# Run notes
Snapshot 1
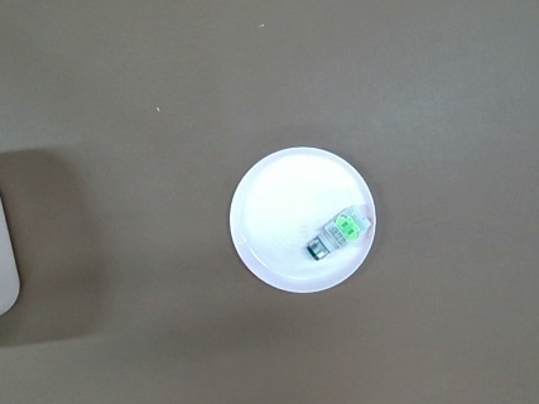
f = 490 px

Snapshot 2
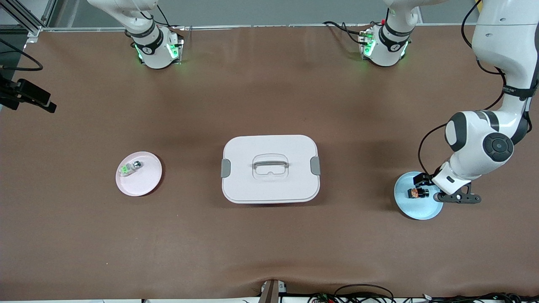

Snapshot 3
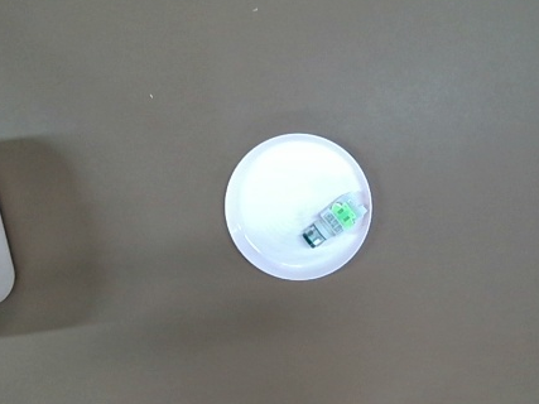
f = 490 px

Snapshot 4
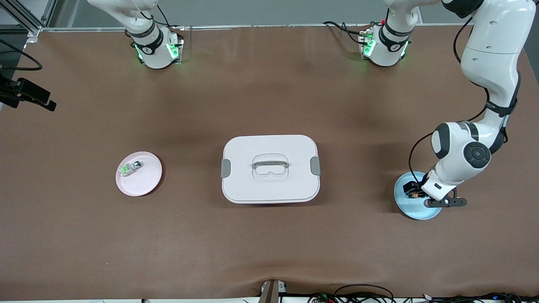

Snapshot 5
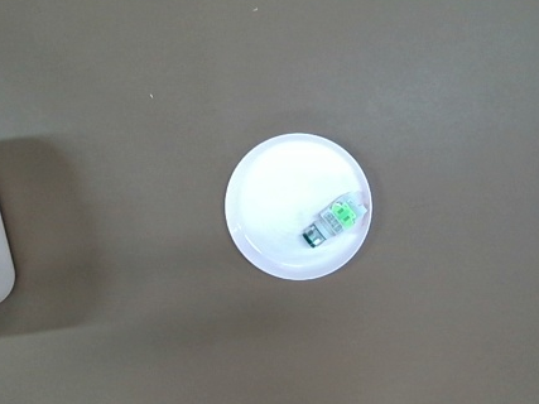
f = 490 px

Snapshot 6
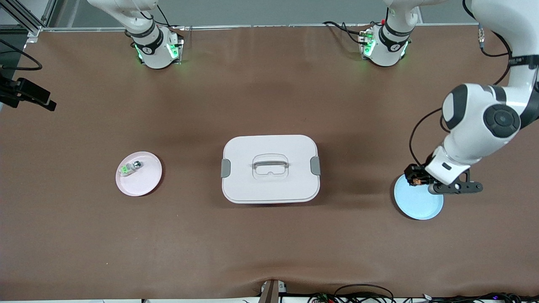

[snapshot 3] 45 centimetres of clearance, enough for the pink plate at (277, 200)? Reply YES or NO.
YES
